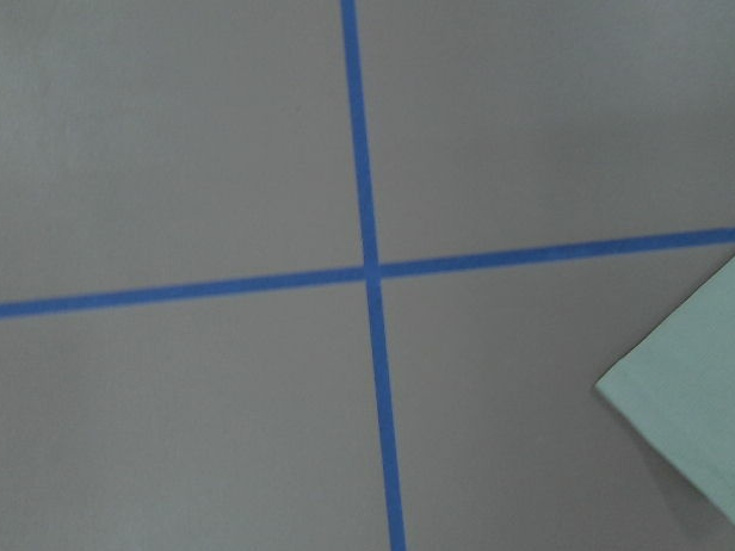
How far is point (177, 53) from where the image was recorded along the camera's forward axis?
37.3 cm

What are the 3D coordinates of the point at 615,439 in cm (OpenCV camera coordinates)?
(15.7, 10.4, 35.3)

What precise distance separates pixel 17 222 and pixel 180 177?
0.115 metres

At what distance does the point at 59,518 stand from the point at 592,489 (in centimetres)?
34.7

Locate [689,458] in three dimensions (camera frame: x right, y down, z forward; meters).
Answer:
(0.203, 0.116, 0.350)

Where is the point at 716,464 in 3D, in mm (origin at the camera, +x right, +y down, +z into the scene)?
(221, 120, 349)

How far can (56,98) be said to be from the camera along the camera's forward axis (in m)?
0.374

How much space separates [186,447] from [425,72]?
0.959 feet

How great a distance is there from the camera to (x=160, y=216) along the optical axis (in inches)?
14.50

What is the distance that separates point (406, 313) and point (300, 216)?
0.094 metres

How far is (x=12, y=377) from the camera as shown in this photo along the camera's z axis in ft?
1.204

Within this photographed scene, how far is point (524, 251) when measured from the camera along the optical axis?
1.182 feet

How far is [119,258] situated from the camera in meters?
0.368

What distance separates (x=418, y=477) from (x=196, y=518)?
147 mm

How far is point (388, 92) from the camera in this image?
0.368m

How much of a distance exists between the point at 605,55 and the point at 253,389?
0.317 m

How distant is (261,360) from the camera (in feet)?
1.188

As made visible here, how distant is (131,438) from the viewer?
0.363 m
